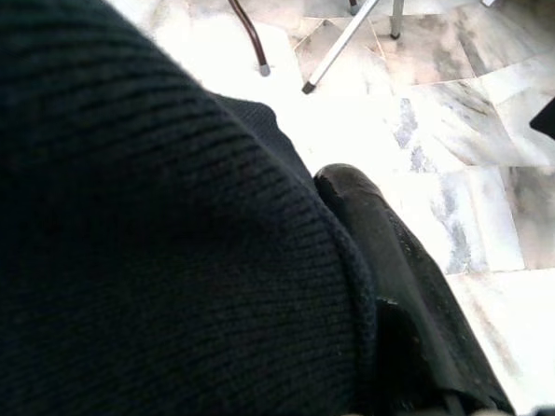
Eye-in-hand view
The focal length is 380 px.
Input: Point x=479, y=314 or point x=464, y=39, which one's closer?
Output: point x=479, y=314
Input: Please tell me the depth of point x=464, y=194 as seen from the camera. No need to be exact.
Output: 100 centimetres
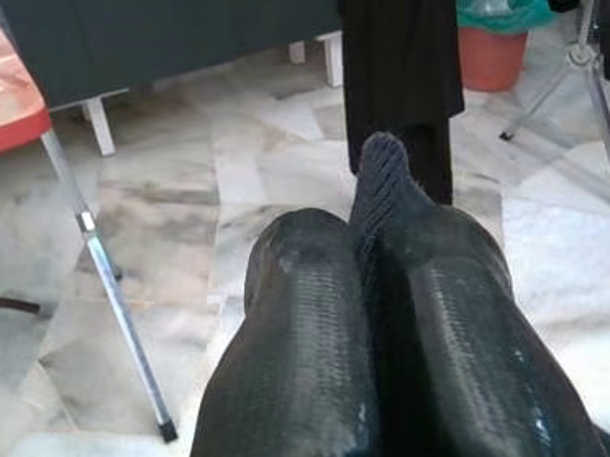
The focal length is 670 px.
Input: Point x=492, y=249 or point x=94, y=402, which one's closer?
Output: point x=492, y=249
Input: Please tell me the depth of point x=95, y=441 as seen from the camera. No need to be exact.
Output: 109 centimetres
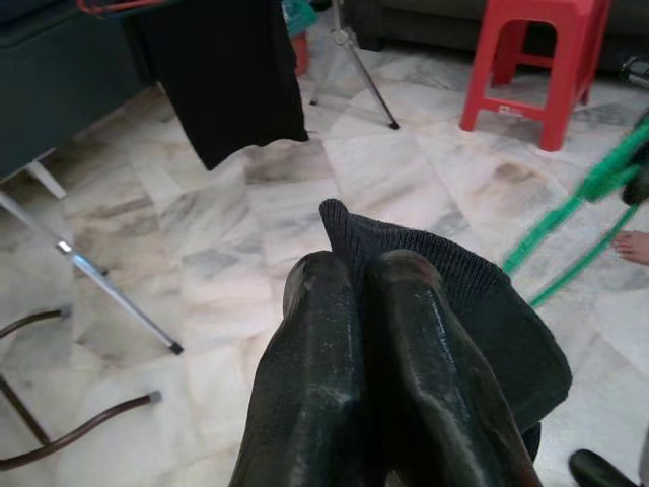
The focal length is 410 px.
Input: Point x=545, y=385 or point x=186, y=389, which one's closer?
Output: point x=545, y=385
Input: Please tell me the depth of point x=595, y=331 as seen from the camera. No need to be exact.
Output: 95 centimetres
